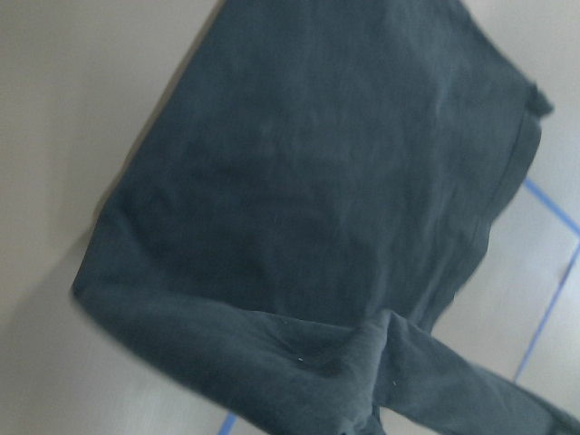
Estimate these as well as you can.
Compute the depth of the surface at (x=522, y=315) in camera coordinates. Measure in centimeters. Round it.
44
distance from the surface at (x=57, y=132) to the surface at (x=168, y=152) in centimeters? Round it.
6
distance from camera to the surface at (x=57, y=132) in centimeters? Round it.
24
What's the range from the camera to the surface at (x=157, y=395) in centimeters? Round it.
28
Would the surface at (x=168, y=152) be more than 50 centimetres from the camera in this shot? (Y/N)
N
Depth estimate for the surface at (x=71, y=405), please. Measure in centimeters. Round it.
26
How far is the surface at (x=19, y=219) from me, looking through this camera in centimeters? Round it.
24
